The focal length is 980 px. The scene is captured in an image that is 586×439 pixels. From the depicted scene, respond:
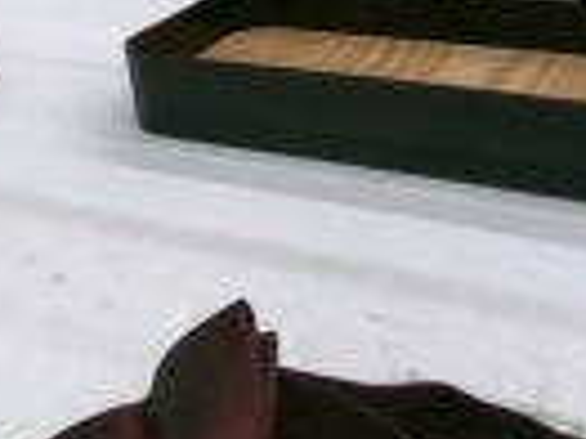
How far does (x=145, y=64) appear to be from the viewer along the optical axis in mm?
326

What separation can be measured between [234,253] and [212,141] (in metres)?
0.073

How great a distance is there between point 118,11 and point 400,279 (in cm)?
28.9

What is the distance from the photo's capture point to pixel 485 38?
37.1 cm

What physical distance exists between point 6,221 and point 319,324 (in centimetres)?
10.9

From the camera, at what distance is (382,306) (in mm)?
240

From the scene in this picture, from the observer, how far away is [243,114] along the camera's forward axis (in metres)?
0.318

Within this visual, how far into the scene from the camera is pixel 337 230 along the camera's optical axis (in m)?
0.273

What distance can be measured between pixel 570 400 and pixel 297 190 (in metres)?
0.115

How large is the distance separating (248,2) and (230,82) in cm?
10.2

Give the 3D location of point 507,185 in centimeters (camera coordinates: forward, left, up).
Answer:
(28.9, -6.2, 1.0)

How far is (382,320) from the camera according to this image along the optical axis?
0.235 metres

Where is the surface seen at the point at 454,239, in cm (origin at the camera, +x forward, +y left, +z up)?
(26.6, -4.3, -0.5)

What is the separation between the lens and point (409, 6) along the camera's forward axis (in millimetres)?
380

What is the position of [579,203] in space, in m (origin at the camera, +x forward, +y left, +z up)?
(0.279, -0.080, 0.005)

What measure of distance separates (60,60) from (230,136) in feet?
0.430

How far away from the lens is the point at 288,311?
0.788ft

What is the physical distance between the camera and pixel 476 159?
0.949ft
